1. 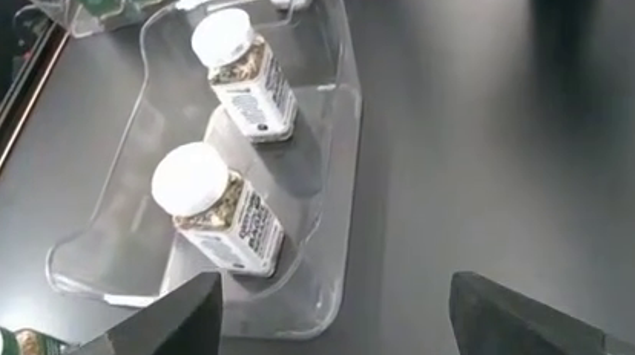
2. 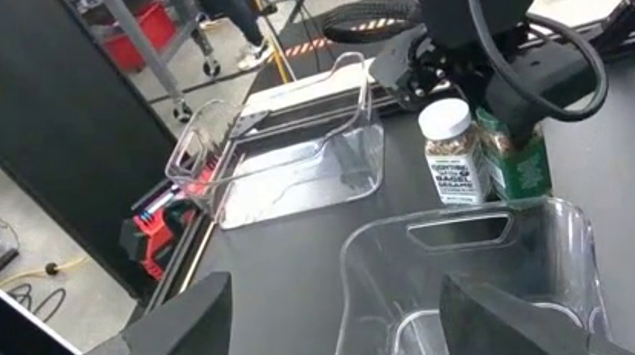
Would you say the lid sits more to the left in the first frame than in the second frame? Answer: yes
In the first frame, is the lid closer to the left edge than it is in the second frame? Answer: yes
